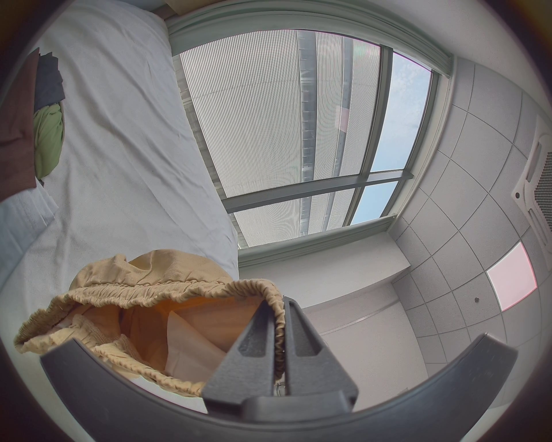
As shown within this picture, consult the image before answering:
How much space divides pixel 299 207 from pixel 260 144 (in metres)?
0.844

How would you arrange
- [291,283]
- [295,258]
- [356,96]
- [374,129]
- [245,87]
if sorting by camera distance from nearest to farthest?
[245,87] → [356,96] → [374,129] → [291,283] → [295,258]

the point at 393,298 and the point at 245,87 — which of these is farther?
the point at 393,298

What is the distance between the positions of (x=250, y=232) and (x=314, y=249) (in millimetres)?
1002

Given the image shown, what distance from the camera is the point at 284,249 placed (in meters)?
2.007

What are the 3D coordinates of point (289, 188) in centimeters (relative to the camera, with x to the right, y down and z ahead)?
(13.9, -34.5, 156.5)

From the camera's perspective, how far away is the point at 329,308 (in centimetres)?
226.6

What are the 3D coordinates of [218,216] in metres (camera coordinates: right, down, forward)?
(-0.460, -0.039, 1.149)

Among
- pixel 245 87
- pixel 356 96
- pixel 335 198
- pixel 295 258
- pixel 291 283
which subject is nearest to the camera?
pixel 245 87

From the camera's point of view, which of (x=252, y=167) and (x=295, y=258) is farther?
(x=295, y=258)

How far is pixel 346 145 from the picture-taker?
134.6cm

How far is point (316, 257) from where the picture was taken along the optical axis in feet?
7.368

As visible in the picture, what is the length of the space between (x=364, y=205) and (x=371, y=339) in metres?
2.290

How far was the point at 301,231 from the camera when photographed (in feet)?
6.730

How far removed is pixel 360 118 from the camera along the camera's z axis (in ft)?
3.714

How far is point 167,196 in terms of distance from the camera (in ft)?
1.655

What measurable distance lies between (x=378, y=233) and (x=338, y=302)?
1.432 meters

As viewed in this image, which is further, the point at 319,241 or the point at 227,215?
the point at 319,241

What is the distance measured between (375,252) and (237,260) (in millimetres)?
2191

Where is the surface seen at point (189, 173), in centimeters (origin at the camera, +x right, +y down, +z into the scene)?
(-48.4, -26.7, 74.2)

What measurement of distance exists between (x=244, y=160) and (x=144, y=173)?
0.982m

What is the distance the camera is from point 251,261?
6.697ft

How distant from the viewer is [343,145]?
4.398 feet
